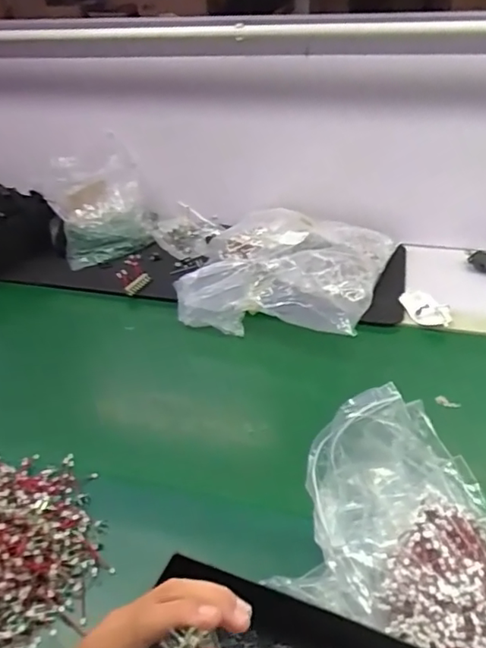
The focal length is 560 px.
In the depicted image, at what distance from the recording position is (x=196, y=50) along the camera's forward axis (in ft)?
3.35

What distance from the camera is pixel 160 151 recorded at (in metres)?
1.18

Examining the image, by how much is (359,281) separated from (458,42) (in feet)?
1.39

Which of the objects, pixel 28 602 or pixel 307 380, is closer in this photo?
pixel 28 602

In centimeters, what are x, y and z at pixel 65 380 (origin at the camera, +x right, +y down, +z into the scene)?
(-28.8, 9.2, 90.9)

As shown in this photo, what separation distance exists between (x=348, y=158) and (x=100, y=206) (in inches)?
19.40

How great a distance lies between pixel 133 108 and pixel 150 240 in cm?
26.8

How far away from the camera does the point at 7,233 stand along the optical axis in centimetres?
106.8

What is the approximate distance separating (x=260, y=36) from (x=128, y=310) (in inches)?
20.73

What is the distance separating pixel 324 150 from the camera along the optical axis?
1101 mm

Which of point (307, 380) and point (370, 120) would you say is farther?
point (370, 120)

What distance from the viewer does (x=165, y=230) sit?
1197 millimetres

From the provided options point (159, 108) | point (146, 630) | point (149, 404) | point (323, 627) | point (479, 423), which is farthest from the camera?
point (159, 108)

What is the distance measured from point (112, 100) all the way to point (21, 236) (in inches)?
13.01

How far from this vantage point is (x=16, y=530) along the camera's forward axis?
54.7 cm

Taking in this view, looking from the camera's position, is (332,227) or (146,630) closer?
(146,630)

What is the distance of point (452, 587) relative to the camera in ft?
1.50

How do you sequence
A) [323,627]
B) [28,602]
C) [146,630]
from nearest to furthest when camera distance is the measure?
[146,630] → [323,627] → [28,602]

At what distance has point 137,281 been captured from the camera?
992mm

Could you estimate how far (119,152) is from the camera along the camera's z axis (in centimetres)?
120.3

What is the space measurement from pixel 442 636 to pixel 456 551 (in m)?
0.07

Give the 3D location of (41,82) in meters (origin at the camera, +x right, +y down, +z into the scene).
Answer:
(-0.417, -0.500, 1.159)

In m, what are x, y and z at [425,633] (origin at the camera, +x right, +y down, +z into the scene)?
(0.140, 0.238, 0.436)
